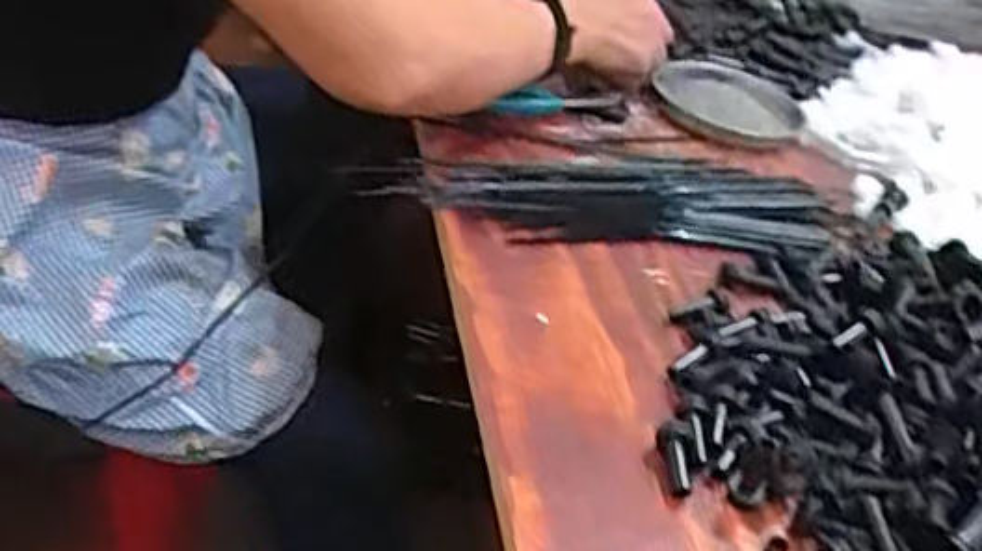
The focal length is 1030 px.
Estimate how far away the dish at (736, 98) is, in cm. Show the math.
Edges: (650, 79), (802, 129)
Real size ≈ 13.7 cm
Apparent size = √((802 − 650)² + (129 − 79)²) = 160 px
Depth = focal length × real size ÷ apparent size = 1030 × 13.7 ÷ 160 = 88.2 cm
